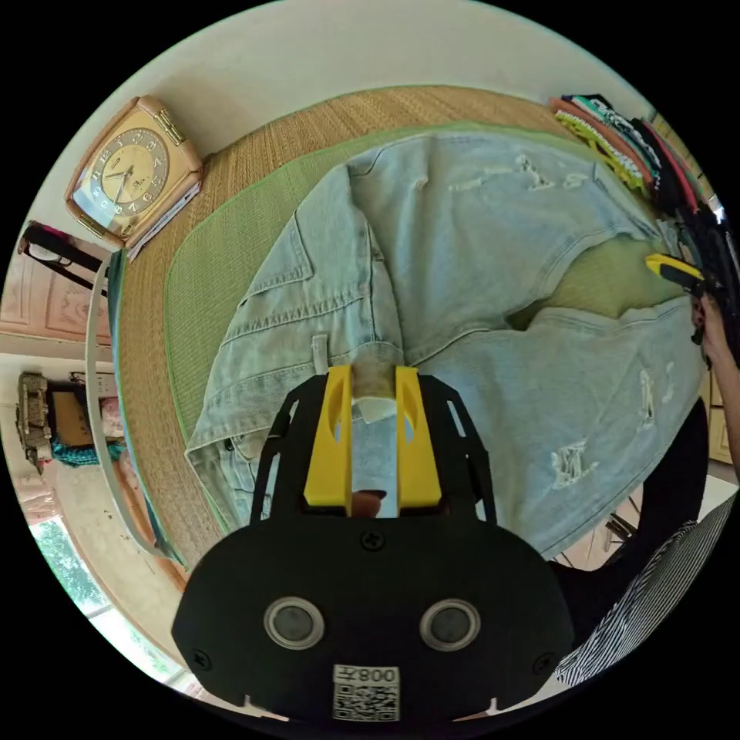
**Question:** How far is point [550, 449] from point [368, 465] (m)? Roughly is fine. Digits only.
**Answer:** 0.19

**Question:** How far does point [197, 461] lie from the point of view of this shot (m)? Roughly is fine. Digits only.
**Answer:** 0.21

**Question:** how far away is point [399, 259] from the camera in this shot
I need it in m. Roughly is fine. Digits only.
**Answer:** 0.20

